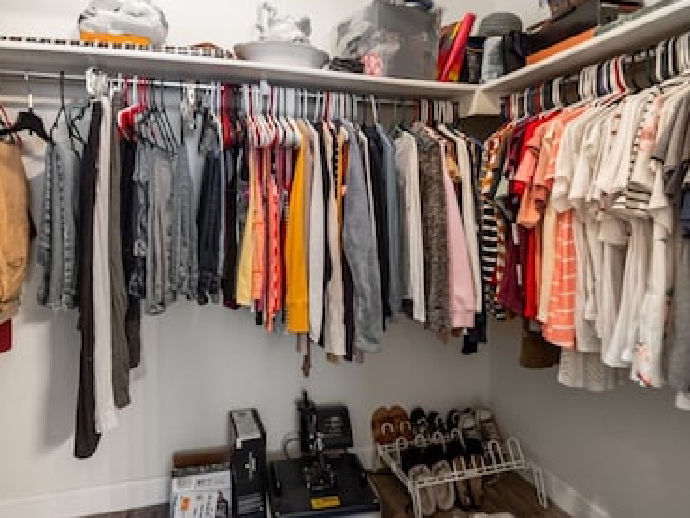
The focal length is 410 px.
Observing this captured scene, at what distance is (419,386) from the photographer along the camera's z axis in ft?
7.20

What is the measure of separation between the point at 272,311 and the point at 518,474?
157 centimetres

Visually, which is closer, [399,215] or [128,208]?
[128,208]

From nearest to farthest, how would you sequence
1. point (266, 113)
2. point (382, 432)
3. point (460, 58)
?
1. point (266, 113)
2. point (460, 58)
3. point (382, 432)

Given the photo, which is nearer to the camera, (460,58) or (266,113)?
(266,113)

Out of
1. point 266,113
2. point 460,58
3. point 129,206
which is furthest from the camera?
point 460,58

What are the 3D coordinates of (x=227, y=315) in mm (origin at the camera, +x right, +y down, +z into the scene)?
(-540, 230, 1773)

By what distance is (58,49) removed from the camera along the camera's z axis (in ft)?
3.51

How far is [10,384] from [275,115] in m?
1.47

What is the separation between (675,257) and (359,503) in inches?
50.2

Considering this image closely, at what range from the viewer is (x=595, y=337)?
129cm

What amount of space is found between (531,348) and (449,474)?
27.0 inches

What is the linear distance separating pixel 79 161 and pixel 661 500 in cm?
221

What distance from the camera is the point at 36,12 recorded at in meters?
1.32

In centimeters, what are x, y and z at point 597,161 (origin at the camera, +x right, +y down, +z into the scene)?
(64, -27, 116)

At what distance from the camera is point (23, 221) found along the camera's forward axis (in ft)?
3.82

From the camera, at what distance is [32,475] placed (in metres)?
1.57

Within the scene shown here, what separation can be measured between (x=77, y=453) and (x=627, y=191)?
1.59m

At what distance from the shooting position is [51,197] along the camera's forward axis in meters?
1.11

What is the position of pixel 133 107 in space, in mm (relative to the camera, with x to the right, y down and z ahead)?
(-694, -496, 1191)

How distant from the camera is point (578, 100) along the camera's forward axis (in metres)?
1.49

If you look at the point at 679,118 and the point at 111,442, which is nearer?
the point at 679,118

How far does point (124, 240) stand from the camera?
1.18 meters
